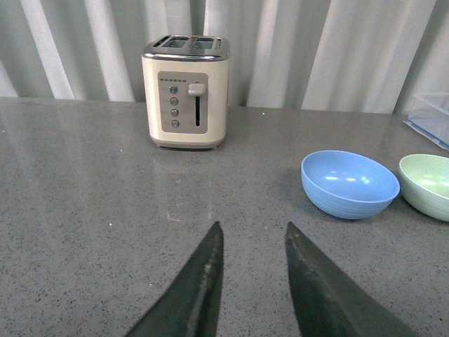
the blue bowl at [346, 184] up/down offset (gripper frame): down: 170 millimeters
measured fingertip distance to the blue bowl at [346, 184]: 393 millimeters
